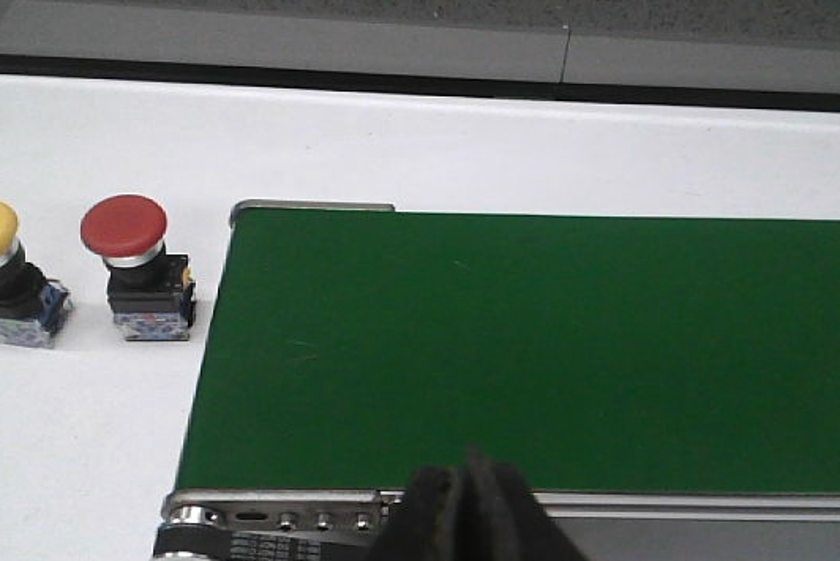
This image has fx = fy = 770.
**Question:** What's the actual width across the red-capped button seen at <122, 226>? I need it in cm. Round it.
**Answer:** 4

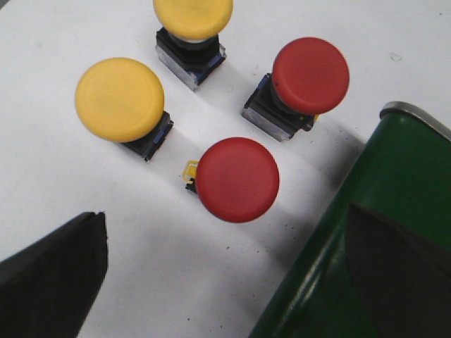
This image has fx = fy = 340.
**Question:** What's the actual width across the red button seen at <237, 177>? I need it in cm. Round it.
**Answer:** 4

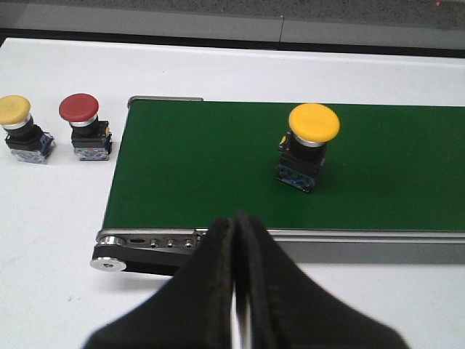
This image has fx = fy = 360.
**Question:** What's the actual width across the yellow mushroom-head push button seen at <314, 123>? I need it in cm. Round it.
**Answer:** 3

